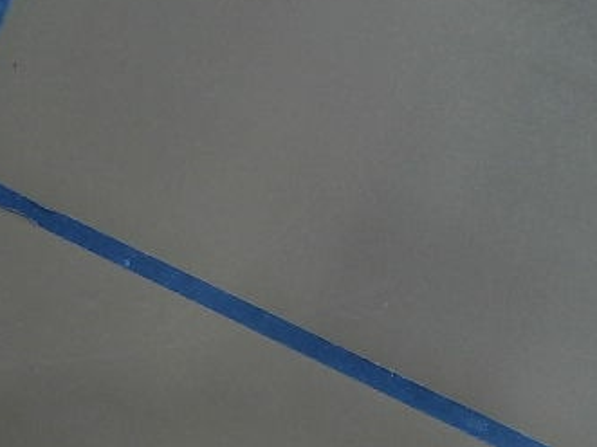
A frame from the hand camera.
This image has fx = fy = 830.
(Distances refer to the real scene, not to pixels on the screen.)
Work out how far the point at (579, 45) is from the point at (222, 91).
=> 6.4 inches
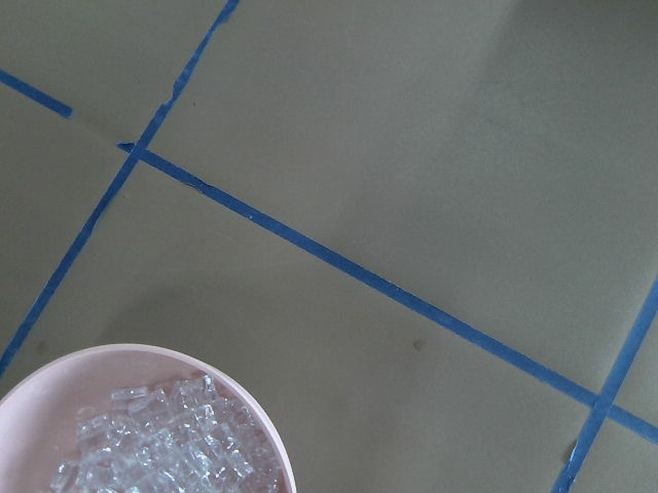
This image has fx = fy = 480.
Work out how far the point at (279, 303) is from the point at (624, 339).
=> 9.9 inches
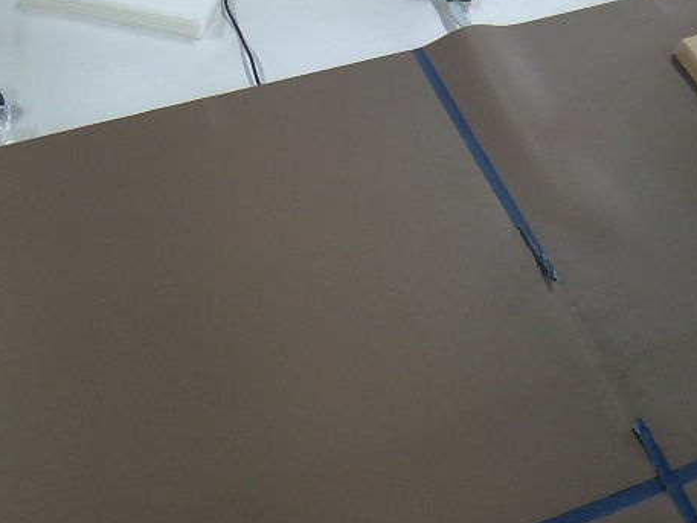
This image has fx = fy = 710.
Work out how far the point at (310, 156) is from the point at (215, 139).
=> 3.0 inches
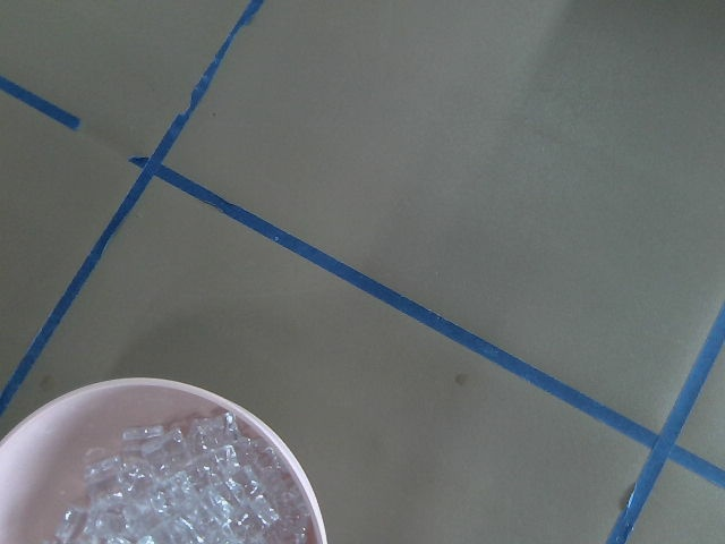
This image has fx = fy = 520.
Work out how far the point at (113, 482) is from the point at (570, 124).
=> 15.2 inches
